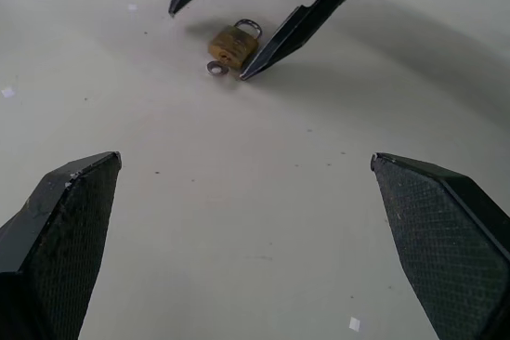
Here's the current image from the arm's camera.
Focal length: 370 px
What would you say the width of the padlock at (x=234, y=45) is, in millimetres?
Best guess: 23 mm.

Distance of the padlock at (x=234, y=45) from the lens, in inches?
Somewhere near 8.8 in.

